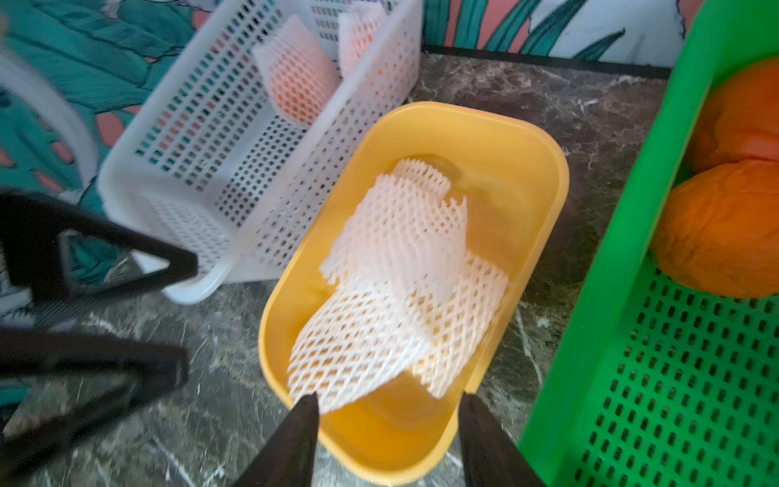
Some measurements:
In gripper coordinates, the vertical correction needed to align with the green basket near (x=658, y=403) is 6.8 cm down.
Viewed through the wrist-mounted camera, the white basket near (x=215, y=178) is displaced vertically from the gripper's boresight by 0.6 cm up.
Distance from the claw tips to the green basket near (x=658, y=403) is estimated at 19.0 cm.
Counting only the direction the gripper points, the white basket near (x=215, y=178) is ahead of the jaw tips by 30.2 cm.
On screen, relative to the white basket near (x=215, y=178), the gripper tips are lower.
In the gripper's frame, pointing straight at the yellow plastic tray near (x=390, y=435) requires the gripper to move down.
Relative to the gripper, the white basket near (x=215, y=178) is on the left.
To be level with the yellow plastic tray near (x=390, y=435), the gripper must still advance 6.1 cm.
